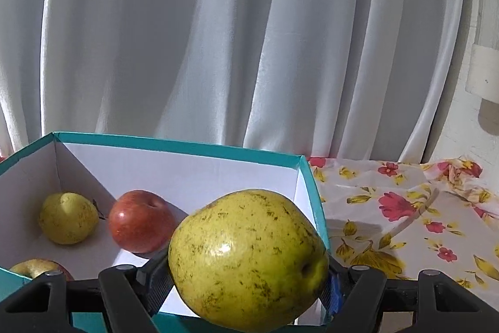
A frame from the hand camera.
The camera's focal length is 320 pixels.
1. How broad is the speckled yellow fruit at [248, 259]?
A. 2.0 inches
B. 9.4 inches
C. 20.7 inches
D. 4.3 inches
A. 2.0 inches
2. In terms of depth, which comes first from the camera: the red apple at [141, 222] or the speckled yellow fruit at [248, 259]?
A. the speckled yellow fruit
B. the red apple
A. the speckled yellow fruit
